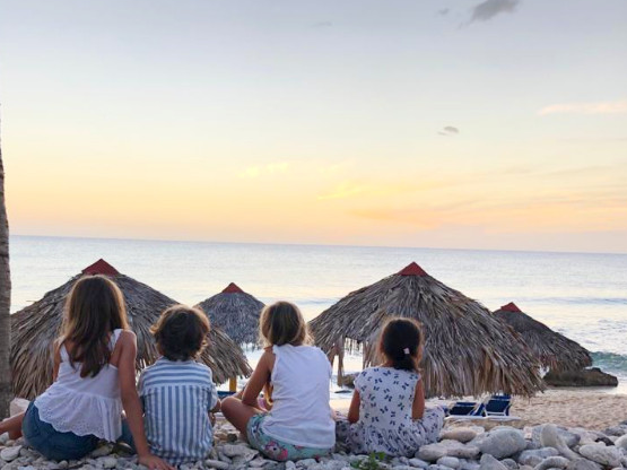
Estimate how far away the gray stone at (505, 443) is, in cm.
430.9
